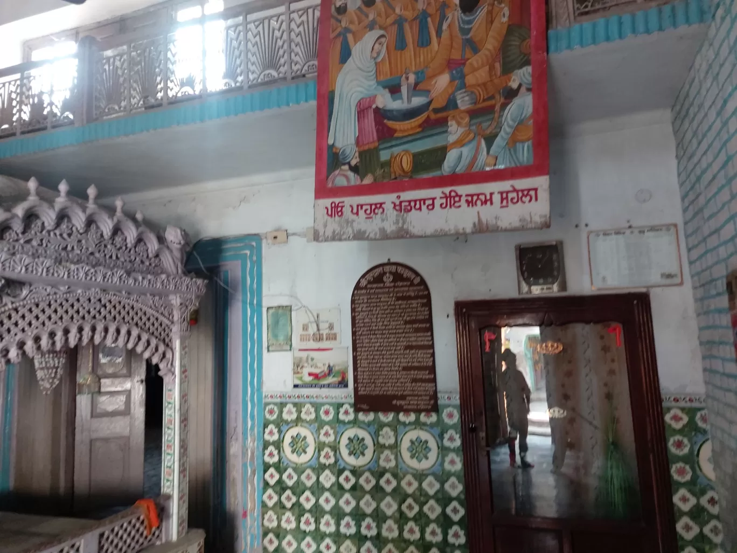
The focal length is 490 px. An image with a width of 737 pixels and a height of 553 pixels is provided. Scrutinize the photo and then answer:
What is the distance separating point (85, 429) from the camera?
358cm

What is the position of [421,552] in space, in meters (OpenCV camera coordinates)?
(0.33, 1.69, 2.99)

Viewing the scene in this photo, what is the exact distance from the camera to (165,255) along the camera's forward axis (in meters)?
2.85

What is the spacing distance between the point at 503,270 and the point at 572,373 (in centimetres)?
73

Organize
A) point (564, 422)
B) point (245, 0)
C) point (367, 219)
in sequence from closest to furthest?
point (367, 219)
point (564, 422)
point (245, 0)

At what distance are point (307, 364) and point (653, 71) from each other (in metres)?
2.61

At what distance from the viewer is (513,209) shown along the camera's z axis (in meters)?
2.18

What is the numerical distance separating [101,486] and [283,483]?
1393 millimetres

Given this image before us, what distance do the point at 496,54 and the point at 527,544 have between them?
2682 mm

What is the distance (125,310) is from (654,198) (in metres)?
3.03

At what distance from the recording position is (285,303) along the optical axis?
11.4ft

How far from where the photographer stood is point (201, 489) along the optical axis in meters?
3.55

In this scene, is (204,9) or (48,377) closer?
(48,377)

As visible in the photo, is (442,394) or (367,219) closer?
(367,219)

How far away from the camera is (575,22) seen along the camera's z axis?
2234 millimetres

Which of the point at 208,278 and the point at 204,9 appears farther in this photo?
the point at 204,9

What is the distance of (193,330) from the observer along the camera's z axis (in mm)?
3684

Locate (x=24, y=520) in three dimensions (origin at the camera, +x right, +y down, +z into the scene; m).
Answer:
(-1.96, 1.39, 2.78)

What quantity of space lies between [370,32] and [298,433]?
252cm

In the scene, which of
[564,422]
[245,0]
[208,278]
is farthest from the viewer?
[245,0]

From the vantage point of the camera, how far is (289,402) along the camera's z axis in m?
3.37

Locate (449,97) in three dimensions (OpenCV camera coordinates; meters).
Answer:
(0.39, -0.87, 2.36)

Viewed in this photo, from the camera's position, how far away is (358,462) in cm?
317
